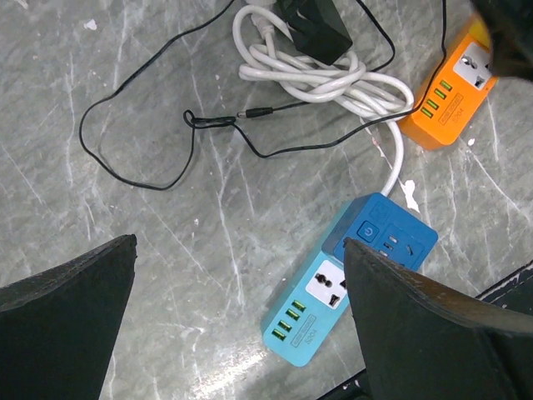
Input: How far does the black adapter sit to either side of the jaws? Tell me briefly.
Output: Maybe 5.3 centimeters to the right.
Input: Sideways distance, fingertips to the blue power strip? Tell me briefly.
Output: Roughly 9.4 centimeters to the right for the blue power strip.
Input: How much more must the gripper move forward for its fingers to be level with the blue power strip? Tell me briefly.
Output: 7.7 centimeters along the approach axis.
